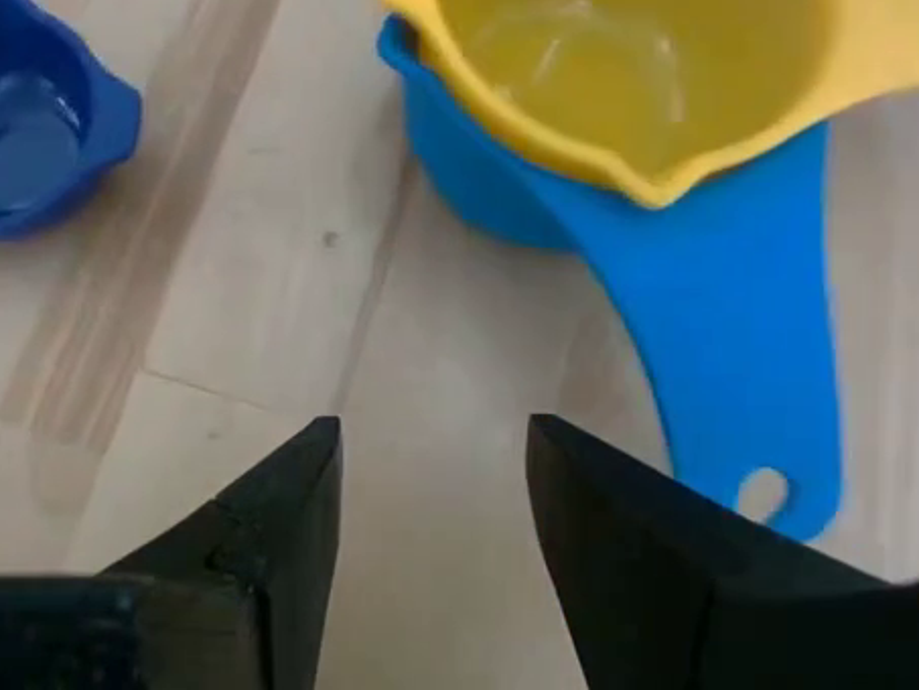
Q: Which should a helper touch first if told to work through the objects from right to left in this photo, the light-blue cup at column 528, row 185 or the light-blue handle at column 731, row 368?
A) the light-blue handle
B) the light-blue cup
A: A
Q: If I pad the canvas so the light-blue handle at column 731, row 368 ends up centred, which side needs no padding, left or right?
A) left
B) right
A: A
